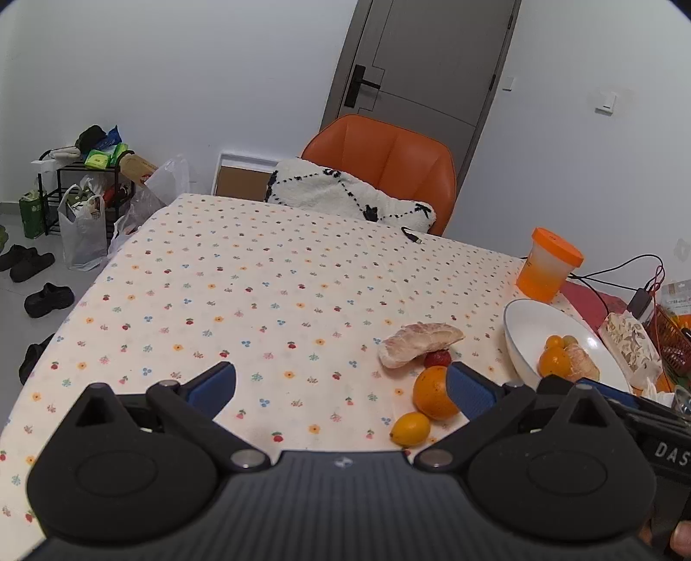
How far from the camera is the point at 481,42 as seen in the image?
124.9 cm

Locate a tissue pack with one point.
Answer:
(631, 345)

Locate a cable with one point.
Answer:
(413, 237)

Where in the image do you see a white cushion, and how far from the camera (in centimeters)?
(346, 196), 83.1 centimeters

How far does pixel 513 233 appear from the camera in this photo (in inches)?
51.06

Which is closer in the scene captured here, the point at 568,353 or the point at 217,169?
the point at 568,353

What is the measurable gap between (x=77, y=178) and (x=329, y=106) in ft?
4.661

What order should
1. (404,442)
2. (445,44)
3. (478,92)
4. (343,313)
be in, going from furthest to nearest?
(478,92) > (445,44) > (343,313) > (404,442)

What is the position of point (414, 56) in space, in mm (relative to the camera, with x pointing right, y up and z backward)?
(365, 1181, -1298)

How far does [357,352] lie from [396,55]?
5.302 ft

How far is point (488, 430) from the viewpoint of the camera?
0.069 meters

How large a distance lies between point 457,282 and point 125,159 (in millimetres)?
1581

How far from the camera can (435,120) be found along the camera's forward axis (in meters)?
1.513

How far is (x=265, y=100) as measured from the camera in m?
1.367

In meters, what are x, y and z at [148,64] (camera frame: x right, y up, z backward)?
(-0.990, 1.145, -1.110)

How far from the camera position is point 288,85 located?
1.339 metres

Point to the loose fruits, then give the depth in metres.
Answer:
(432,393), 0.214 metres

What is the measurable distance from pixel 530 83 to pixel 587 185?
2.219ft

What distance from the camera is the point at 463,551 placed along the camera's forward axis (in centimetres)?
3.4

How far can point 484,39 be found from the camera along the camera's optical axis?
123.6 cm

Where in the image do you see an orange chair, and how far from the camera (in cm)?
(385,160), 92.4 cm

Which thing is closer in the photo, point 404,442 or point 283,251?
point 404,442
